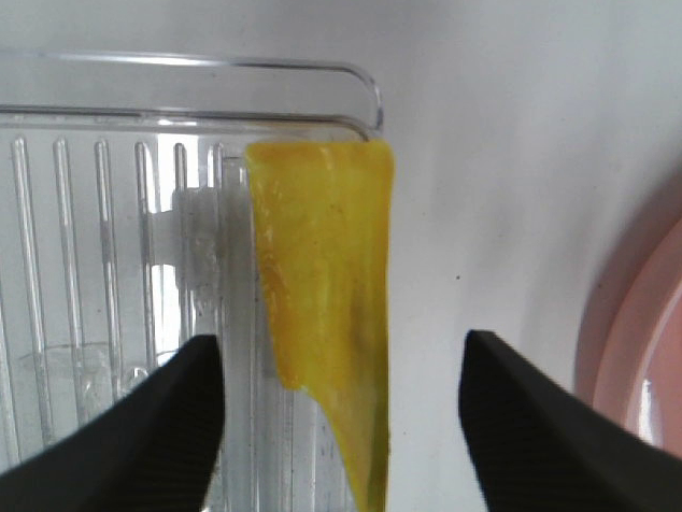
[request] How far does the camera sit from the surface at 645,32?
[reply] 172 mm
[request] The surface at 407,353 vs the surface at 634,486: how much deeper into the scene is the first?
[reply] 124 mm
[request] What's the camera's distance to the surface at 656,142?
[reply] 182 mm
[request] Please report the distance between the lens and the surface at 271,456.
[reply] 190 mm
